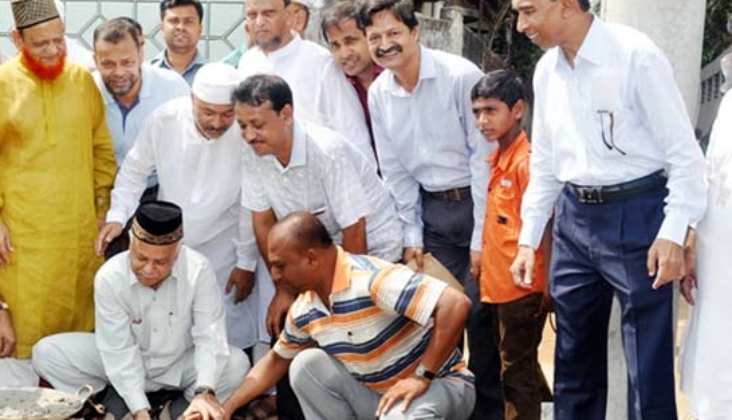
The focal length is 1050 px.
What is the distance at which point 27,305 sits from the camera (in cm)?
462

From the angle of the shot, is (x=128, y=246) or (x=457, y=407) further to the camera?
(x=128, y=246)

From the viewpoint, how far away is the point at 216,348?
4321 millimetres

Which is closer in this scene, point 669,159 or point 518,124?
point 669,159

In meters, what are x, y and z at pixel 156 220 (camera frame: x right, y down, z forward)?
(-0.83, 0.04, 4.12)

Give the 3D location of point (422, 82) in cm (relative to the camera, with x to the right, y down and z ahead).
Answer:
(24, -53, 444)

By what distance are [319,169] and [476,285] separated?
0.81 meters

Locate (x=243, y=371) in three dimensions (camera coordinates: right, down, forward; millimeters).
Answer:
(-530, 696, 4490)

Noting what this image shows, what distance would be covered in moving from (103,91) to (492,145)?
1904 mm

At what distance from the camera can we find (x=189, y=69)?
558 cm

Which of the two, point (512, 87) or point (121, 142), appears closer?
point (512, 87)

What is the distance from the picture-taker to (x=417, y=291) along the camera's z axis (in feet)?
12.4

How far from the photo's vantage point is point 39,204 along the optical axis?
459 centimetres

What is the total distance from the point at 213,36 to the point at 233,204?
9.85ft

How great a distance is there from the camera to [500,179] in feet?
13.6

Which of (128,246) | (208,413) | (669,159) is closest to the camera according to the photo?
(669,159)

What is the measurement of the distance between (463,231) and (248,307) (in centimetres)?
112

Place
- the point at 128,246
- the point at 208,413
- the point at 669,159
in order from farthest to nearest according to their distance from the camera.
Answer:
the point at 128,246, the point at 208,413, the point at 669,159

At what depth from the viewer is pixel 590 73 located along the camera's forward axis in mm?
3478

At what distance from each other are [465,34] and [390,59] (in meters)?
6.50

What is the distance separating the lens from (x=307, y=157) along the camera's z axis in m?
4.35

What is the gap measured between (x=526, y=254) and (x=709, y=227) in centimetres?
61

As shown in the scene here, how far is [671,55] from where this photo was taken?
3774 mm
